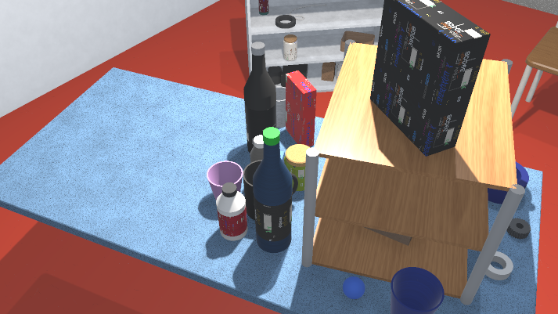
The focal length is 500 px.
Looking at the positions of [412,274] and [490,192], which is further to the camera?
[490,192]

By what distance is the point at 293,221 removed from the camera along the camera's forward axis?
1115mm

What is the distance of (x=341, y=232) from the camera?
42.60 inches

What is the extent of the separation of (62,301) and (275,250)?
130.4 centimetres

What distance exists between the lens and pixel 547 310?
192.7 cm

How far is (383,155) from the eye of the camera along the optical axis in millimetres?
816

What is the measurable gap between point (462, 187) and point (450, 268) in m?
0.172

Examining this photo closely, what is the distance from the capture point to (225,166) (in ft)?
3.778

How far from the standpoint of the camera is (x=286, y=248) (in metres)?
1.060

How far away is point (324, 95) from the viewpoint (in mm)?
2945

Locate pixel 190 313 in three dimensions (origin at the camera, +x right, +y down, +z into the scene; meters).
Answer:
(-0.342, 0.605, 1.919)

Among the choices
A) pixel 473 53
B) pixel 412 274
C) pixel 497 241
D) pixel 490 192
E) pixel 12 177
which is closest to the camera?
pixel 473 53

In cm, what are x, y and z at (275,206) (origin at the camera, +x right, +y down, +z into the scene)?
(-0.8, 9.4, 95.2)

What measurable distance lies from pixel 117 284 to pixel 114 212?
0.998 m

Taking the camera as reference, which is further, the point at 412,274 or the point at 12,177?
the point at 12,177

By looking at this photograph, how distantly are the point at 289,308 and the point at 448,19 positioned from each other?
0.586 meters

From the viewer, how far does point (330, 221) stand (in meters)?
1.106
